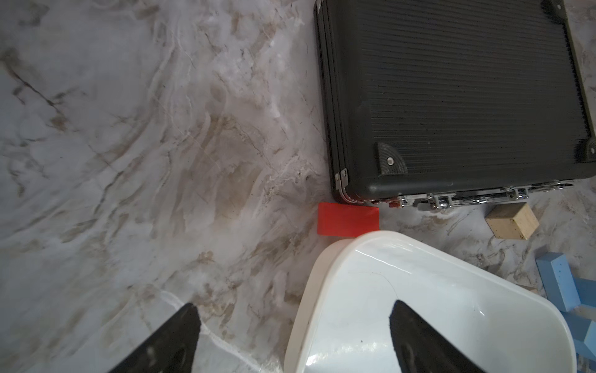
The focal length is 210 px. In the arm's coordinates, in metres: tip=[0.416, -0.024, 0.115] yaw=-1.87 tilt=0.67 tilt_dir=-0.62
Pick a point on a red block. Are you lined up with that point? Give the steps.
Red block: at (344, 220)
Going straight down, the gripper lands at: (267, 269)
Offset right in the picture: about 0.070 m
Offset up in the picture: about 0.040 m
Picture right, in the arm's axes = (cos(yaw), sin(yaw)) = (cos(-1.87), sin(-1.87)) = (-0.295, -0.956)
Picture up, in the arm's axes = (-sin(yaw), cos(yaw)) = (0.956, -0.295)
Move = offset right * picture right + offset up * picture up = 0.070 * (-0.295, -0.956) + 0.040 * (0.956, -0.295) = (0.018, -0.079) m
Goal = tip + move = (0.416, -0.024) + (0.018, -0.079) = (0.434, -0.103) m
Length of the move = sqrt(0.018^2 + (-0.079)^2) = 0.081 m
Lined up (within 0.02 m)? 0.081 >= 0.02, so no
